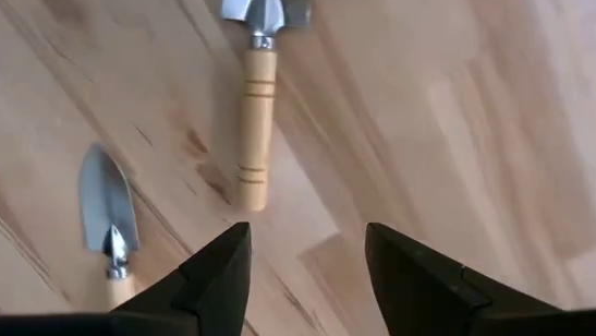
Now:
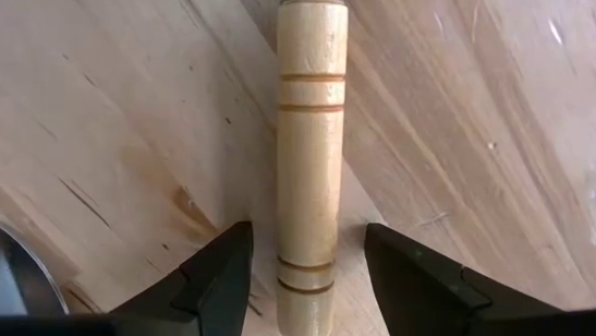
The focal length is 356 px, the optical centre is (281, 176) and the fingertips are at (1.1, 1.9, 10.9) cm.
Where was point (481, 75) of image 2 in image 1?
[340, 87]
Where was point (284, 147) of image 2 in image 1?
[244, 110]
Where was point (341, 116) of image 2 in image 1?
[272, 100]
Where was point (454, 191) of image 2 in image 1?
[328, 141]
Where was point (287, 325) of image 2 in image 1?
[239, 201]
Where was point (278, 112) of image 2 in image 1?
[243, 96]
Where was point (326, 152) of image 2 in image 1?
[263, 113]
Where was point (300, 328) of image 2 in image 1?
[247, 202]
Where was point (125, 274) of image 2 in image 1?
[158, 175]
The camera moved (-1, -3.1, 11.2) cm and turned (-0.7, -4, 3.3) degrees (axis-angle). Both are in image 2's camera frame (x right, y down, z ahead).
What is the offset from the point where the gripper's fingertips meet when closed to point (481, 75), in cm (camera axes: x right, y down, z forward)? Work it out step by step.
In image 1: (340, 87)
Lens distortion: small
With the camera's turn undone = (340, 87) rotated by (0.7, 4, -3.3) degrees = (361, 77)
Disparity in x = 361 - 481 = -120 px
Pixels from centre = 361 - 281 = 80 px
Depth = (focal length · move right - pixels from centre · move ahead) / disparity = (356 · (-1) - 80 · 11.2) / (-120) = (-356 - 896) / (-120) = -1252 / (-120) = 10.4 cm
Right of the camera = (x - centre x) · depth / focal length = (481 - 281) · 10.4 / 356 = 5.8 cm
Down from the camera = (y - centre y) · depth / focal length = (75 - 176) · 10.4 / 356 = -3.0 cm
Offset = (right, down, depth) - fingertips = (5.8, -3.0, 10.4) - (1.1, 1.9, 10.9) = (4.7, -4.9, -0.5) cm
Would the fingertips close on that exact spot? no
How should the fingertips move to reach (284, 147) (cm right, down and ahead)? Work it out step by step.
In image 1: (244, 110)
Lens distortion: small
With the camera's turn undone = (244, 110) rotated by (0.7, 4, -3.3) degrees = (265, 107)
Disparity in y = 107 - 147 = -40 px
Pixels from centre = 107 - 176 = -69 px
Depth = (focal length · move down - pixels from centre · move ahead) / disparity = (356 · (-3.1) - (-69) · 11.2) / (-40) = (-1103.6 - (-772.8)) / (-40) = -330.8 / (-40) = 8.3 cm
Right of the camera = (x - centre x) · depth / focal length = (284 - 281) · 8.3 / 356 = 0.1 cm
Down from the camera = (y - centre y) · depth / focal length = (147 - 176) · 8.3 / 356 = -0.7 cm
Offset = (right, down, depth) - fingertips = (0.1, -0.7, 8.3) - (1.1, 1.9, 10.9) = (-1.0, -2.6, -2.6) cm
Would the fingertips close on that exact spot? no
